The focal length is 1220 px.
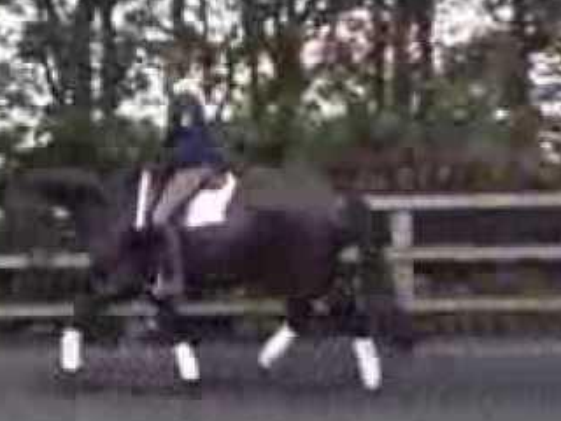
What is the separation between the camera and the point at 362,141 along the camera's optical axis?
1012cm

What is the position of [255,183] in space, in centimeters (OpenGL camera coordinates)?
(-16, 17, -784)

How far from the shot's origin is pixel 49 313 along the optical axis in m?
9.61

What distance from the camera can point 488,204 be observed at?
30.9ft

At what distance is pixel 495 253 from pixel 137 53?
3.55 metres

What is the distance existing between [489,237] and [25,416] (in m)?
4.23

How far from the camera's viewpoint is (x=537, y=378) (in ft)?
26.7

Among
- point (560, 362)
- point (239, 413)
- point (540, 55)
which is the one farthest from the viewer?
point (540, 55)

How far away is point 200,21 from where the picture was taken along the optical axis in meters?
10.6

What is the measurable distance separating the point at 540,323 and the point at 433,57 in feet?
7.84

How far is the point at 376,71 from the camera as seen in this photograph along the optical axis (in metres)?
10.4

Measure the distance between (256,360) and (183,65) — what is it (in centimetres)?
301

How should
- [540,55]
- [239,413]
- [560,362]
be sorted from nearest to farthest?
1. [239,413]
2. [560,362]
3. [540,55]

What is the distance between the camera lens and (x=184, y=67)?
34.6ft

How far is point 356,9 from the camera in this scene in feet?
34.4

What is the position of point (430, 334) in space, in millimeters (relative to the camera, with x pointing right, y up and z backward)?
(1161, -962, -9586)

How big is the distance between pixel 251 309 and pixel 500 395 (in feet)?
8.40

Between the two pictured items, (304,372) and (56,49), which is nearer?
(304,372)

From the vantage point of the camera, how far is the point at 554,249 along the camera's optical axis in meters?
9.45

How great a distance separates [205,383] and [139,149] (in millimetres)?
2980

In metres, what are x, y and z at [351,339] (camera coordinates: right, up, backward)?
(0.47, -0.86, -8.16)

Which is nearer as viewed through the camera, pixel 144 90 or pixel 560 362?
pixel 560 362
